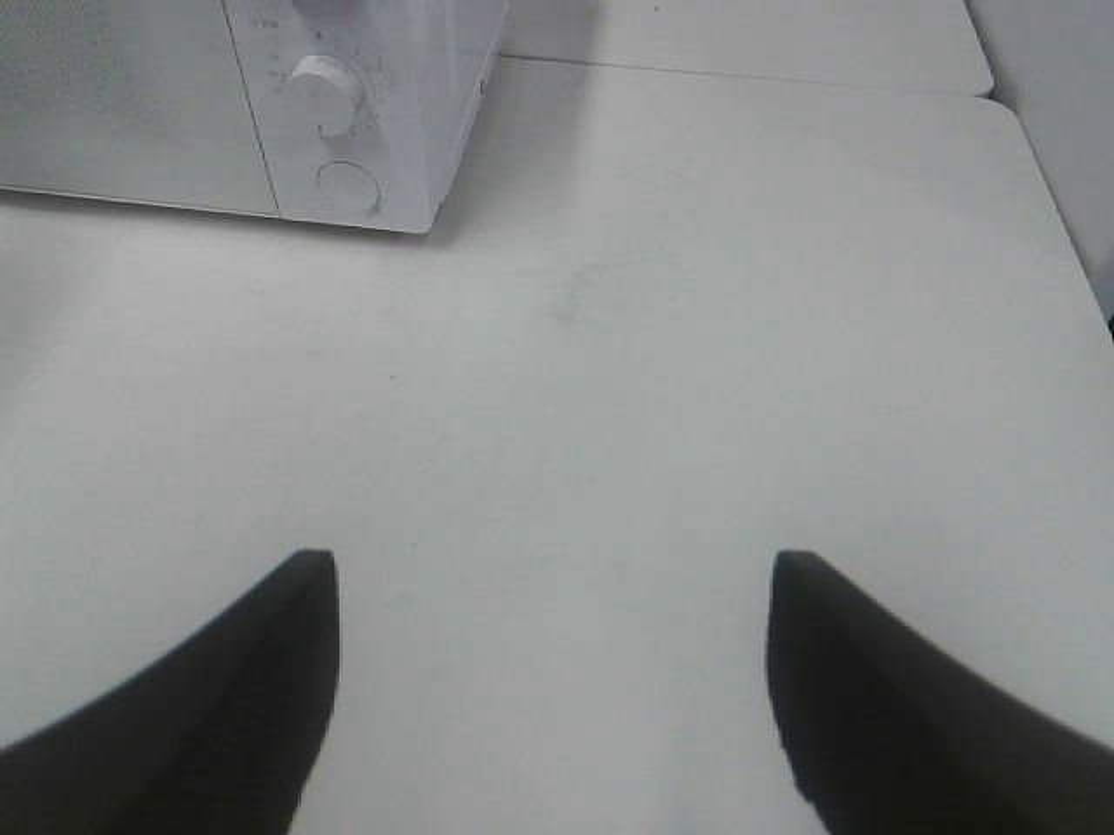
From this photo, how wide is the round button located at (350, 190)?
A. 4 centimetres
B. 2 centimetres

A

How far is the microwave located at (319, 112) to the round button located at (350, 190)?
A. 4 centimetres
B. 6 centimetres

B

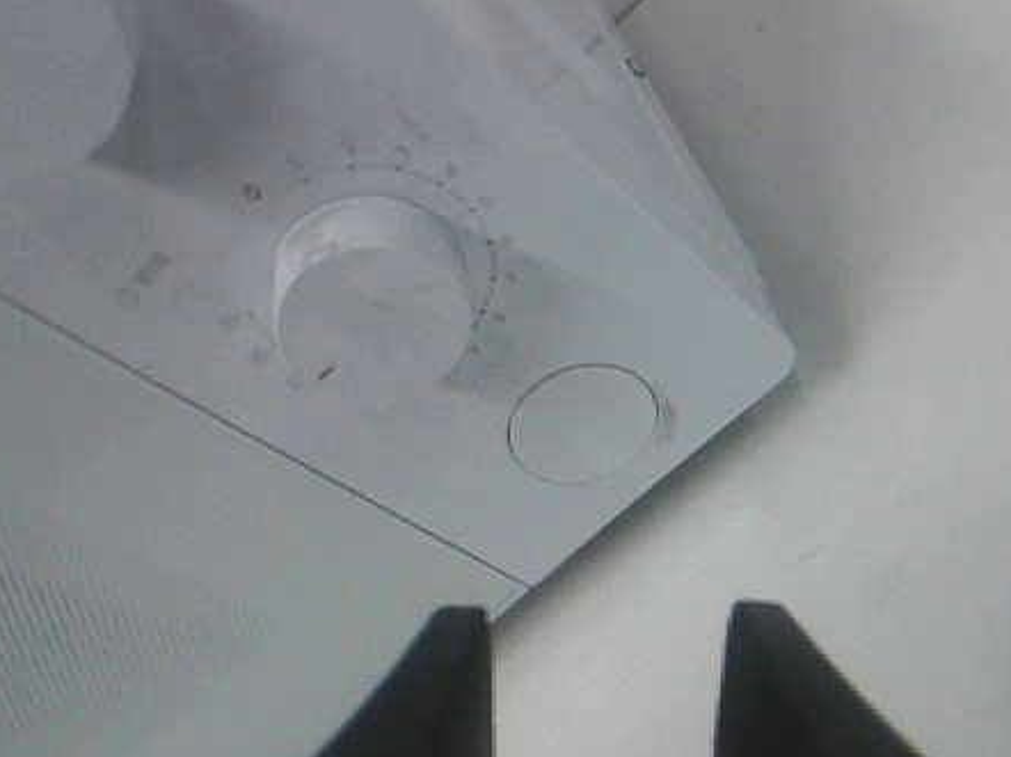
From this photo, how wide is the timer knob located at (371, 284)?

3 centimetres

How far is the round button located at (584, 424) to the timer knob located at (371, 284)?
A. 16 centimetres
B. 11 centimetres
C. 7 centimetres

C

